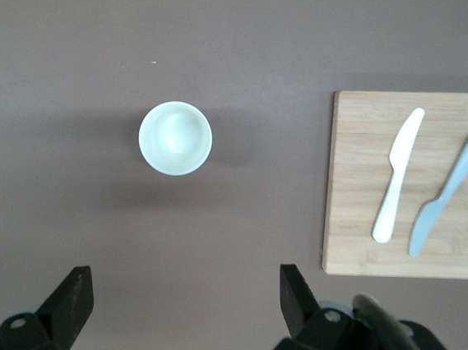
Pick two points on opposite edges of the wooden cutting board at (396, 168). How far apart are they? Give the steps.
True size ≈ 23.8 cm
Edge pixels: (394, 276), (398, 92)
Apparent size = sqrt((398 - 394)^2 + (276 - 92)^2) = 184 px
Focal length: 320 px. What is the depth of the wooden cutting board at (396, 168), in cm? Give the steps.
Depth = focal length * true size / apparent size = 320 * 23.8 / 184 = 41.4 cm
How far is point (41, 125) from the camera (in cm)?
41.2
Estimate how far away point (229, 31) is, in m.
0.39
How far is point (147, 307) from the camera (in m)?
0.44
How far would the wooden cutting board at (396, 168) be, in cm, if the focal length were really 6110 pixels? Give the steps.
Depth = focal length * true size / apparent size = 6110 * 23.8 / 184 = 790.3 cm
